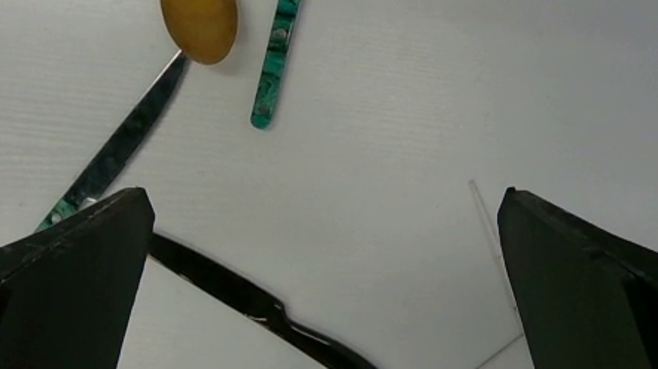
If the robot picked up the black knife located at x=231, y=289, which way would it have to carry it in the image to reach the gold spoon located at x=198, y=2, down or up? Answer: up
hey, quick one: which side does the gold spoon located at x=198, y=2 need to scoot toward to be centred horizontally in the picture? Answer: right
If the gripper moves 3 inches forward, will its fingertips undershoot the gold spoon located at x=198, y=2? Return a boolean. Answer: true
